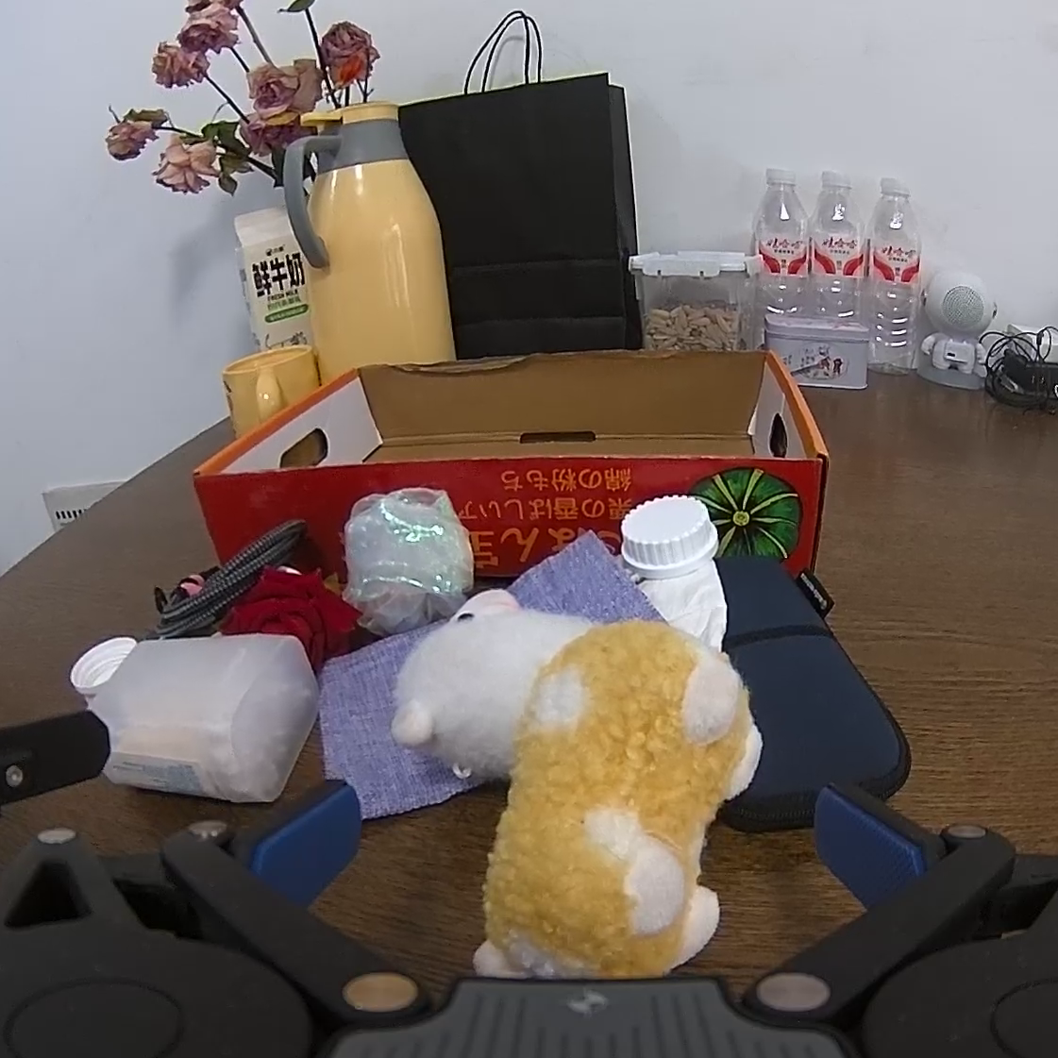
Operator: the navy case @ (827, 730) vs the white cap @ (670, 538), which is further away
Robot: the white cap
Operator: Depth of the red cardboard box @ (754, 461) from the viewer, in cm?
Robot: approx. 30.4 cm
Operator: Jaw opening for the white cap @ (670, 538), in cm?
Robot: approx. 3.8 cm
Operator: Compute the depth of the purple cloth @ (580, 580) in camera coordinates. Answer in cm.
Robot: approx. 28.6 cm
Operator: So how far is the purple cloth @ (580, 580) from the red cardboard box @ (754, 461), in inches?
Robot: approx. 3.8 in
